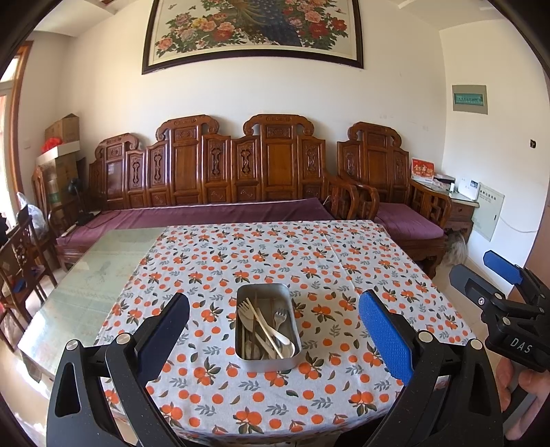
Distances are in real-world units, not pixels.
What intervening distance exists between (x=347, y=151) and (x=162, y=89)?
5.133 feet

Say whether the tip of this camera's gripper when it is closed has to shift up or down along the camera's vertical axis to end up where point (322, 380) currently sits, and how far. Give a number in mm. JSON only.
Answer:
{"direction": "down", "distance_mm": 242}

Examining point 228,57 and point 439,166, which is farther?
point 439,166

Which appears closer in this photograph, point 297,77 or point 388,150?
point 297,77

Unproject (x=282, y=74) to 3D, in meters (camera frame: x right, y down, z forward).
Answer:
(0.060, -1.203, 1.260)

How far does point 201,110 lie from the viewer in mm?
1338

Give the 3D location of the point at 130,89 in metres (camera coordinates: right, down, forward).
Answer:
(-1.216, -1.220, 1.148)

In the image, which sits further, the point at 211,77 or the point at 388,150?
the point at 388,150

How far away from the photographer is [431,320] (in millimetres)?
416

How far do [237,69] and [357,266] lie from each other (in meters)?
1.556

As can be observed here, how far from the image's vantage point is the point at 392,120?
4.708ft

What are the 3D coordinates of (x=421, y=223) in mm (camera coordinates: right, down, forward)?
(990, -72, 1181)

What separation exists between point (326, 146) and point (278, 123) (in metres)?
0.416

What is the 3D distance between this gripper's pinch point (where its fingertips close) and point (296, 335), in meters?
0.311

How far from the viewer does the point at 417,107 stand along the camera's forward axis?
1365 mm

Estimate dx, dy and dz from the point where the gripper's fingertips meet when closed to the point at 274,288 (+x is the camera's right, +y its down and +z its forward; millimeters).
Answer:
(-1, 98, 377)

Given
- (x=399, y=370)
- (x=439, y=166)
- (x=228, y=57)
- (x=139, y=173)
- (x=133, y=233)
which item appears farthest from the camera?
(x=439, y=166)

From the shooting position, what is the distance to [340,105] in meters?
1.385

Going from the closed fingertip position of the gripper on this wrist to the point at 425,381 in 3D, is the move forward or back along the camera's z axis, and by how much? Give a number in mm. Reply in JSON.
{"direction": "back", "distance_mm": 88}

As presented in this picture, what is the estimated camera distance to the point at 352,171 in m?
1.529

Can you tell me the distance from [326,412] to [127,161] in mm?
1950

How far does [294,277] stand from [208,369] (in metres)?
0.355

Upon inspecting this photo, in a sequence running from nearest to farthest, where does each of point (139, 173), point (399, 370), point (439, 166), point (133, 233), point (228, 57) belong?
point (399, 370), point (133, 233), point (228, 57), point (139, 173), point (439, 166)

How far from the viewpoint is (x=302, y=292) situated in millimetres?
552

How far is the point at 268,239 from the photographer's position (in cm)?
80.8

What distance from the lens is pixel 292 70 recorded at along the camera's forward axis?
1250 millimetres

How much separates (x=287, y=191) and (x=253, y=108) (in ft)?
2.267
